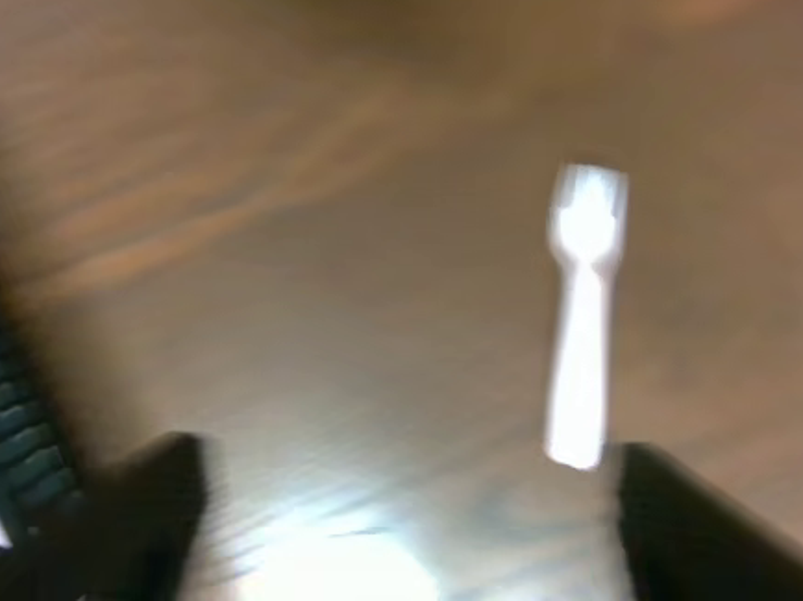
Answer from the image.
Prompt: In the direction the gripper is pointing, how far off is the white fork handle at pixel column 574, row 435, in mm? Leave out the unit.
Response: 188

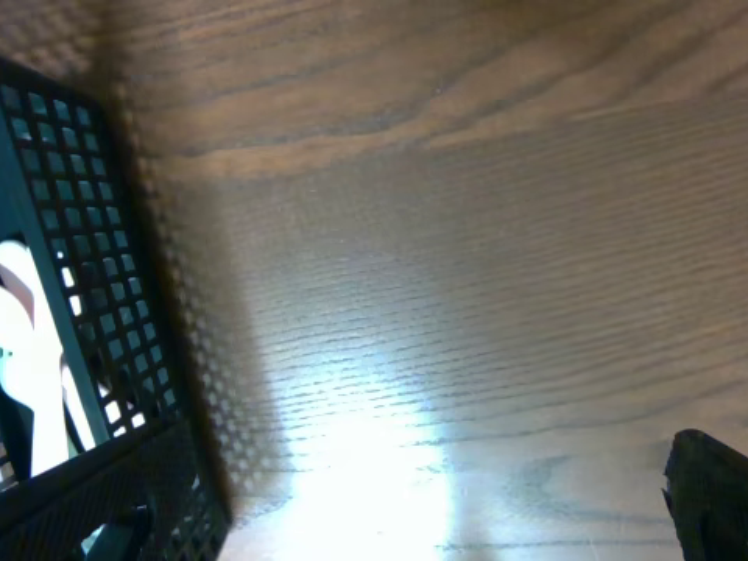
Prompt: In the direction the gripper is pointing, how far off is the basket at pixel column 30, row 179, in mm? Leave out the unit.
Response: 114

